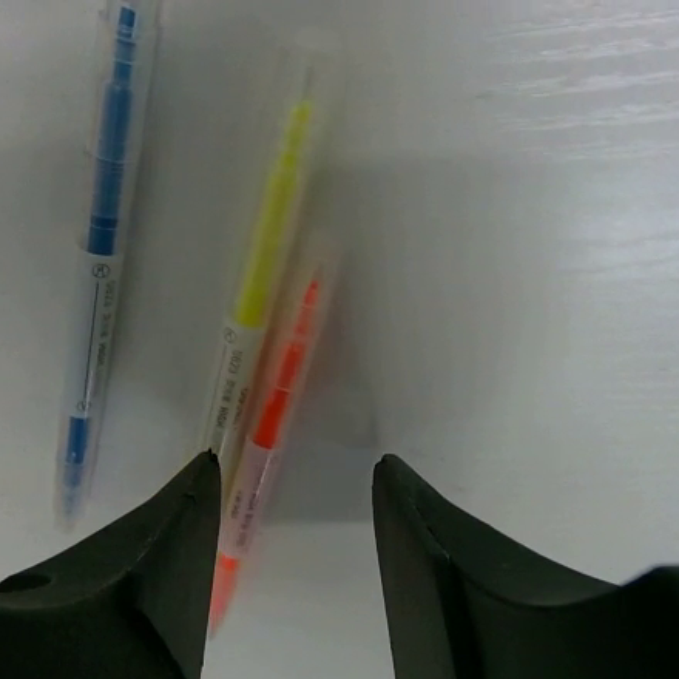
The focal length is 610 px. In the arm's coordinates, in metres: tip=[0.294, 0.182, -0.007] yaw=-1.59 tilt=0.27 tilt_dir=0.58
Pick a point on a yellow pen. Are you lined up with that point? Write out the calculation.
Yellow pen: at (270, 238)
Going straight down, the gripper lands at: (301, 444)
Error right in the picture ≈ -0.005 m
Error up in the picture ≈ 0.057 m
Picture right, in the arm's axes = (cos(yaw), sin(yaw)) = (cos(-1.59), sin(-1.59)) = (-0.019, -1.000)
Picture up, in the arm's axes = (-sin(yaw), cos(yaw)) = (1.000, -0.019)
Move = error right × picture right + error up × picture up = -0.005 × (-0.019, -1.000) + 0.057 × (1.000, -0.019) = (0.057, 0.004) m
Goal = tip + move = (0.294, 0.182) + (0.057, 0.004) = (0.351, 0.186) m
Distance to move = √(0.057² + 0.004²) = 0.057 m
Lined up (within 0.02 m)? 0.057 ≥ 0.02, so no
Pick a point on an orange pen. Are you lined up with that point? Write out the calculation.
Orange pen: at (304, 317)
Going straight down, the gripper lands at: (301, 444)
Error right in the picture ≈ 0.001 m
Error up in the picture ≈ 0.038 m
Picture right, in the arm's axes = (cos(yaw), sin(yaw)) = (cos(-1.59), sin(-1.59)) = (-0.019, -1.000)
Picture up, in the arm's axes = (-sin(yaw), cos(yaw)) = (1.000, -0.019)
Move = error right × picture right + error up × picture up = 0.001 × (-0.019, -1.000) + 0.038 × (1.000, -0.019) = (0.038, -0.002) m
Goal = tip + move = (0.294, 0.182) + (0.038, -0.002) = (0.332, 0.180) m
Distance to move = √(0.038² + (-0.002)²) = 0.038 m
Lined up (within 0.02 m)? 0.038 ≥ 0.02, so no
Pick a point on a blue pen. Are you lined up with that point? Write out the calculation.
Blue pen: at (130, 42)
Going straight down, the gripper lands at: (301, 444)
Error right in the picture ≈ -0.029 m
Error up in the picture ≈ 0.091 m
Picture right, in the arm's axes = (cos(yaw), sin(yaw)) = (cos(-1.59), sin(-1.59)) = (-0.019, -1.000)
Picture up, in the arm's axes = (-sin(yaw), cos(yaw)) = (1.000, -0.019)
Move = error right × picture right + error up × picture up = -0.029 × (-0.019, -1.000) + 0.091 × (1.000, -0.019) = (0.092, 0.027) m
Goal = tip + move = (0.294, 0.182) + (0.092, 0.027) = (0.386, 0.209) m
Distance to move = √(0.092² + 0.027²) = 0.096 m
Lined up (within 0.02 m)? 0.096 ≥ 0.02, so no
